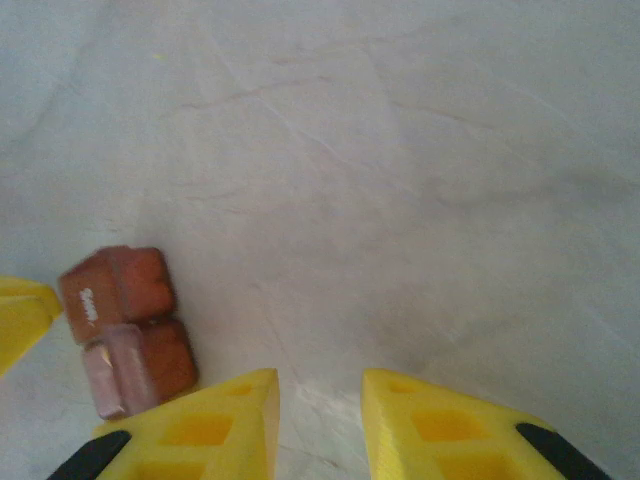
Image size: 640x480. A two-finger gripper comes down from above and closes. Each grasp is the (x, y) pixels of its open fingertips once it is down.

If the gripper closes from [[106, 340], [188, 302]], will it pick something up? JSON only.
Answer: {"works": true}

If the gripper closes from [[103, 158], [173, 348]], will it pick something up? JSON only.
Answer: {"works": false, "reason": "finger_hits_object"}

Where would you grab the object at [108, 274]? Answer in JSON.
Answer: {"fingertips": [[126, 217], [195, 422]]}

